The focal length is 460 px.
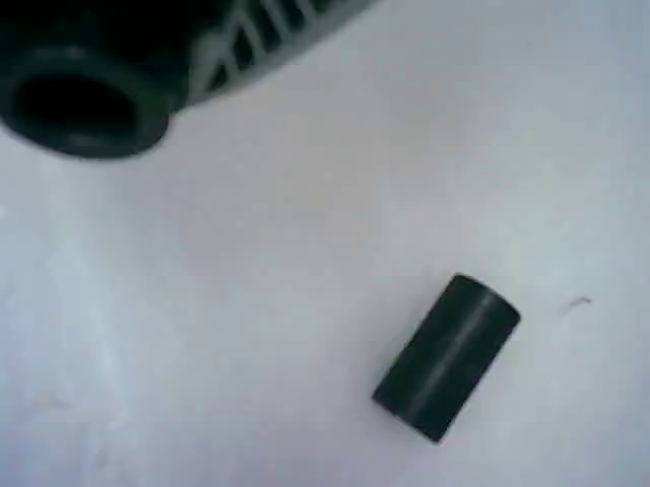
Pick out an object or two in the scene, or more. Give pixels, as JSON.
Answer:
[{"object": "sleeve", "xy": [76, 101]}]

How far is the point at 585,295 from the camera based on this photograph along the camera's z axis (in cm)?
18.8

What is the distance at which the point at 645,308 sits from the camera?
0.182 metres
